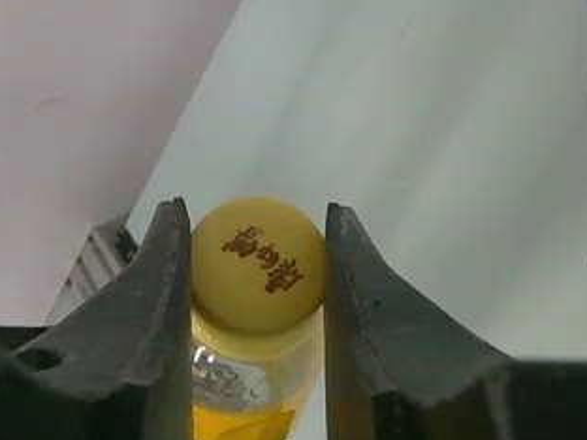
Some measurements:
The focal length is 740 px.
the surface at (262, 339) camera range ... 13 centimetres
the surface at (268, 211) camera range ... 14 centimetres
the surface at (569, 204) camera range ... 44 centimetres
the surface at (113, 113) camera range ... 81 centimetres
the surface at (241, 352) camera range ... 13 centimetres
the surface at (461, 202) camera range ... 49 centimetres
